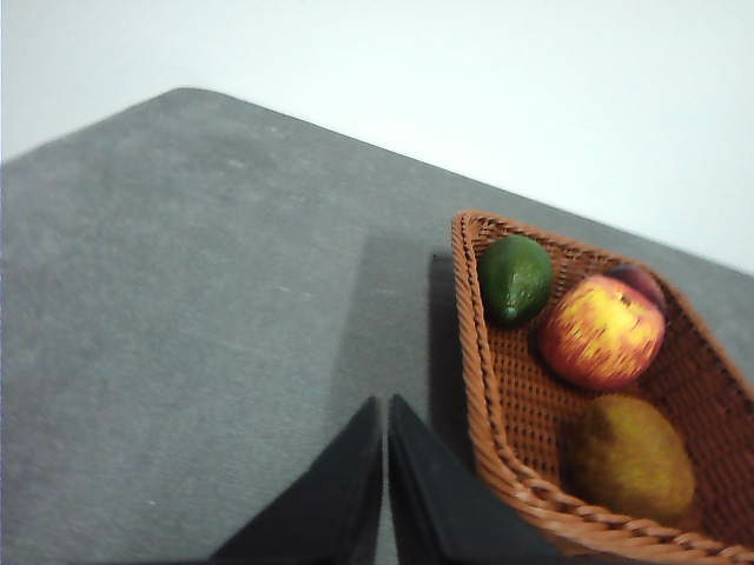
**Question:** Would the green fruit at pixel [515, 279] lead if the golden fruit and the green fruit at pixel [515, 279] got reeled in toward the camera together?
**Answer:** No.

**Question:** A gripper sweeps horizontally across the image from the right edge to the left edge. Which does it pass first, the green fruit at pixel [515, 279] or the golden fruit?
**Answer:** The golden fruit.

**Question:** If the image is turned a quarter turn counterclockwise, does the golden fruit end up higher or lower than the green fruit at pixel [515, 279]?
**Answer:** Higher.

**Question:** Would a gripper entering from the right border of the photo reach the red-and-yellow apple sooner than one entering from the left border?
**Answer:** Yes.

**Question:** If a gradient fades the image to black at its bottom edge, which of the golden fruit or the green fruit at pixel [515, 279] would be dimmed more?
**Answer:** The golden fruit.

